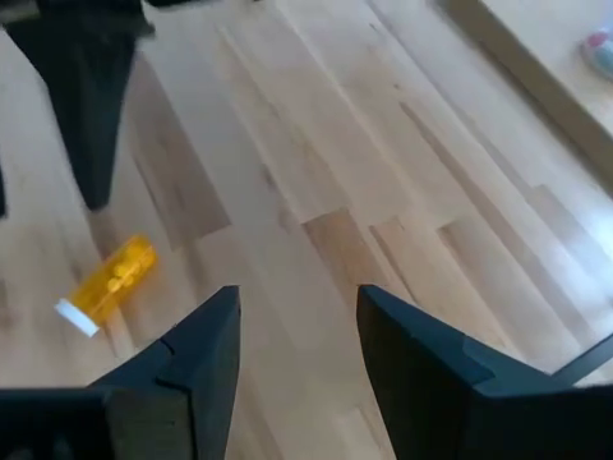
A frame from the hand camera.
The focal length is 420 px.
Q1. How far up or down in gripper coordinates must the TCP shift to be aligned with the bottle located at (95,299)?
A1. down: 66 mm

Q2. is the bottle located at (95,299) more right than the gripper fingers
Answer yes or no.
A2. no

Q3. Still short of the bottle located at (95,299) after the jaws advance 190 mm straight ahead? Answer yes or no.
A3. no

